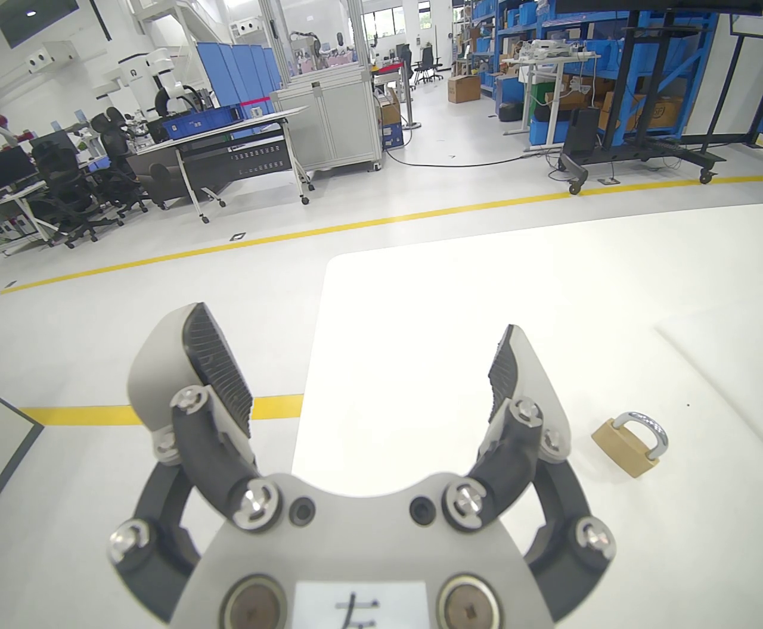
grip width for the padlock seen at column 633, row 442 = 4.5cm
